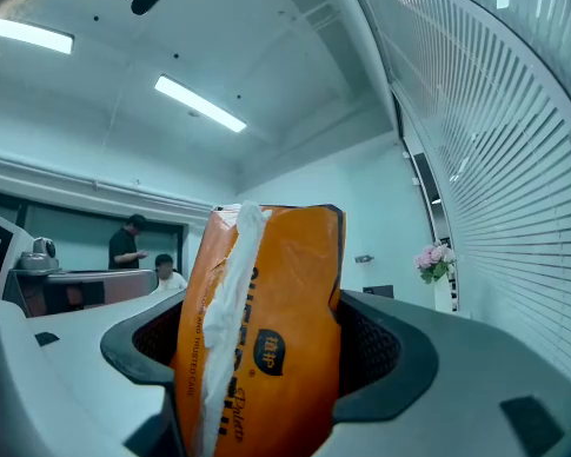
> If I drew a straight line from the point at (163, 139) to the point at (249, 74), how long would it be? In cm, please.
~180.3 cm
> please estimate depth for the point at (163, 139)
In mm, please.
~2342 mm
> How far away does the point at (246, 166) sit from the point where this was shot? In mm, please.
~3615 mm
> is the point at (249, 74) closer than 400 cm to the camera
yes
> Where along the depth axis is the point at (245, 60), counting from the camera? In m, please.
~1.609 m
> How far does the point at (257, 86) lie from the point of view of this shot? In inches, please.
~80.7 in
